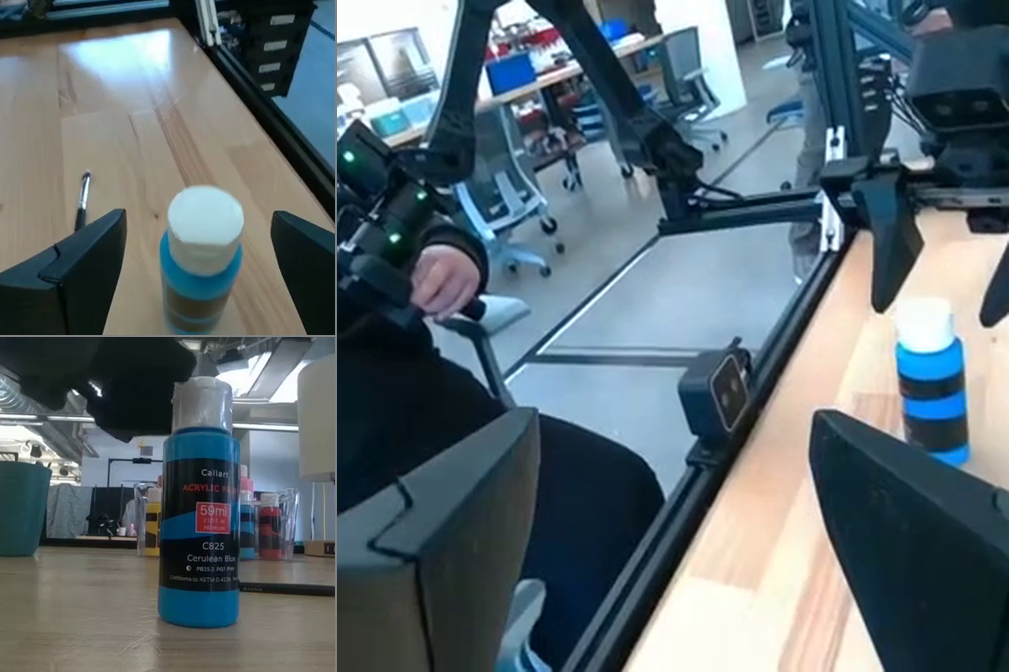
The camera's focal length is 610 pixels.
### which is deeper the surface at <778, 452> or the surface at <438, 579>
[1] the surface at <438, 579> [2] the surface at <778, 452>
[2] the surface at <778, 452>

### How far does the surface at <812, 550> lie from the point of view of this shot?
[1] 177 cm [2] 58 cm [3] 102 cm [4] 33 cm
[4] 33 cm

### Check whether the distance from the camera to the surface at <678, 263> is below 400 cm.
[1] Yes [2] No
[1] Yes

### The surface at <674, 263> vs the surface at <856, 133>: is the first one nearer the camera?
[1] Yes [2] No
[2] No

